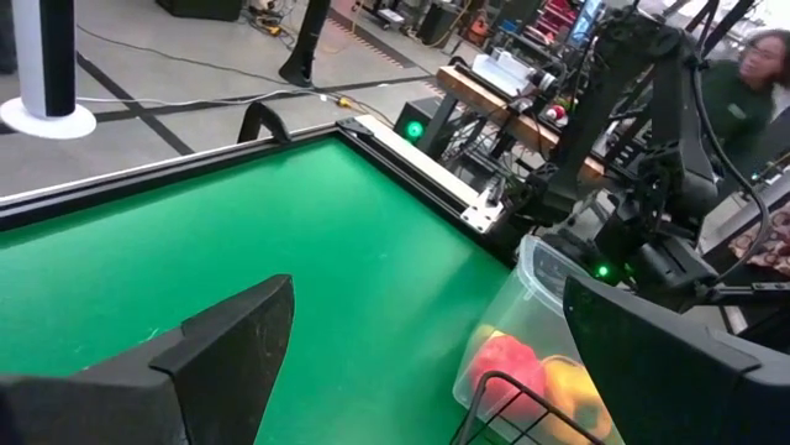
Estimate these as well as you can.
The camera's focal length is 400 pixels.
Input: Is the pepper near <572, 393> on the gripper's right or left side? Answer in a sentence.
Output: To center on the pepper near <572, 393>, the arm must translate right.
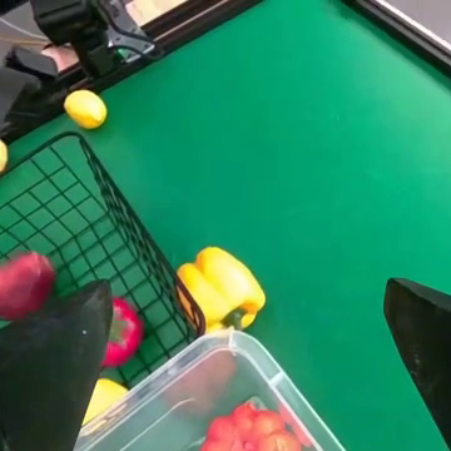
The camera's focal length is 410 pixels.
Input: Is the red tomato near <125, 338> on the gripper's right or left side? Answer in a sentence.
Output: To center on the red tomato near <125, 338>, the arm must translate left.
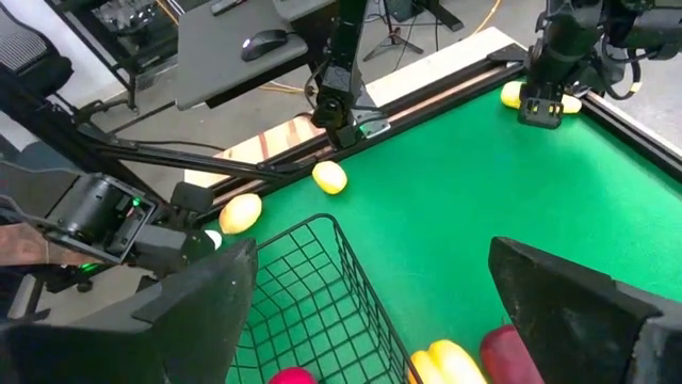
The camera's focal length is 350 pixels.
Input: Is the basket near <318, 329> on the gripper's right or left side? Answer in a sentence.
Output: To center on the basket near <318, 329>, the arm must translate left.
